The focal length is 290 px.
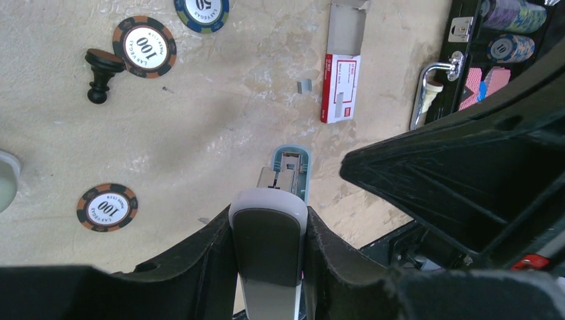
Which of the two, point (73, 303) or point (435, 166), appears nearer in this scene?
point (73, 303)

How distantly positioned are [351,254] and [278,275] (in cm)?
4.6

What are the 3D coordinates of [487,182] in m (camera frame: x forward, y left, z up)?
(0.128, -0.093, -0.010)

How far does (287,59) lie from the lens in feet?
0.86

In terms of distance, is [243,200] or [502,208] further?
[502,208]

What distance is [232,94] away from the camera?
244 millimetres

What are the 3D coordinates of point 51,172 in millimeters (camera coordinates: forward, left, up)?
(193, 155, -9)

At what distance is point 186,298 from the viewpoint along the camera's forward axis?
2.49 inches

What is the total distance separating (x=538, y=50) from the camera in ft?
1.52

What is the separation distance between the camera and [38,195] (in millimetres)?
193

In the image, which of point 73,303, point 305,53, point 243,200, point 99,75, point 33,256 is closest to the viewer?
point 73,303

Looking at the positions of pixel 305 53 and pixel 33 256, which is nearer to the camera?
pixel 33 256

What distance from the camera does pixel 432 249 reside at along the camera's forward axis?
1.645ft

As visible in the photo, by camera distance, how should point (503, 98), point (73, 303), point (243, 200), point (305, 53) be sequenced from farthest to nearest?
1. point (305, 53)
2. point (503, 98)
3. point (243, 200)
4. point (73, 303)

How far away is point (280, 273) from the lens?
0.12 metres

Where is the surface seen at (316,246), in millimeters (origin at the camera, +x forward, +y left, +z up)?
(91, -11, -28)

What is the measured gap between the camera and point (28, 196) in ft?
0.62

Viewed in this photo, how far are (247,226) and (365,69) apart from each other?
0.888 feet

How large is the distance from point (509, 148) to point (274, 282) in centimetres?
11.3

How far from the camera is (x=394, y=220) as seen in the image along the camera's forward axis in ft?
1.55

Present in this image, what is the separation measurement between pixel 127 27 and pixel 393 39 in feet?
0.90

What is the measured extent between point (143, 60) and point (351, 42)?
19.9cm

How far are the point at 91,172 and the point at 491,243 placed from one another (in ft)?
0.81
